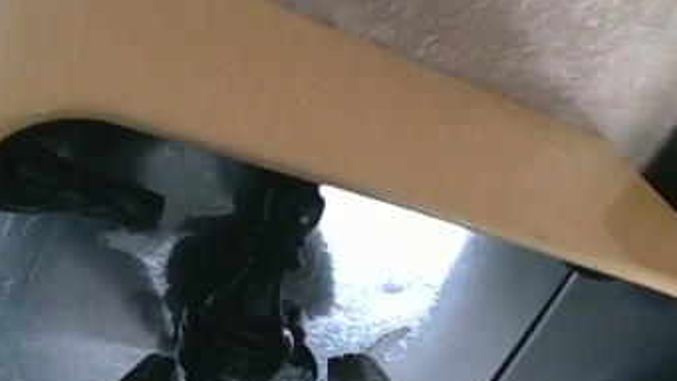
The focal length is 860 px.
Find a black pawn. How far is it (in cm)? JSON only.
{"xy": [235, 324], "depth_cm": 14.3}
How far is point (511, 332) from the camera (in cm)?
17.1
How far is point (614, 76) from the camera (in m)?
0.146
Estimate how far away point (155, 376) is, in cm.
12.7
